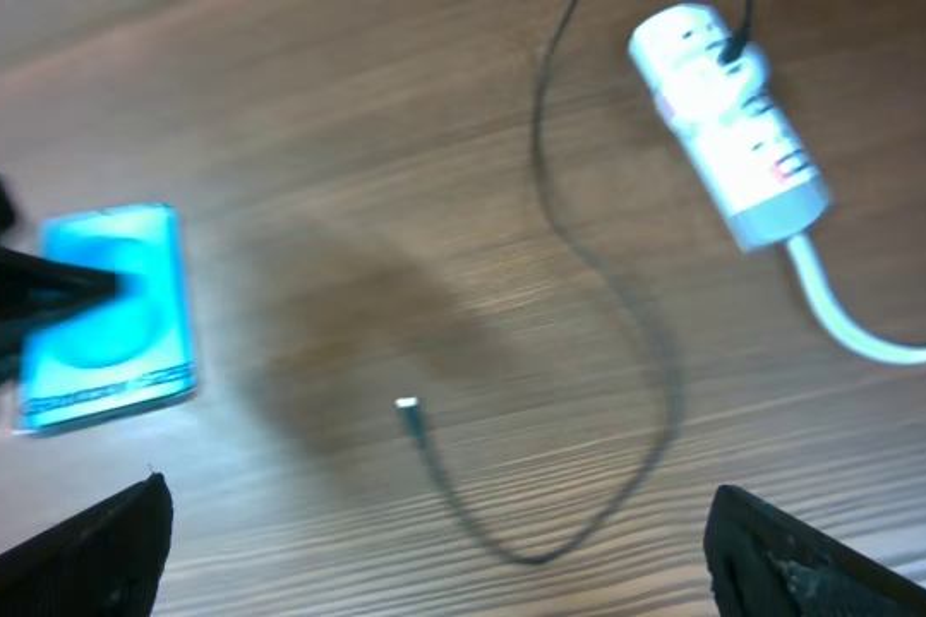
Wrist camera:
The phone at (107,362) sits 22 centimetres from the gripper's fingertips.
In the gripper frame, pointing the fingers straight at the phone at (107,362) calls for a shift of 15 centimetres to the left and 6 centimetres down.
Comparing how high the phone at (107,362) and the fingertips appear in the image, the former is higher.
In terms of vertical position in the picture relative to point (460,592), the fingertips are further up.
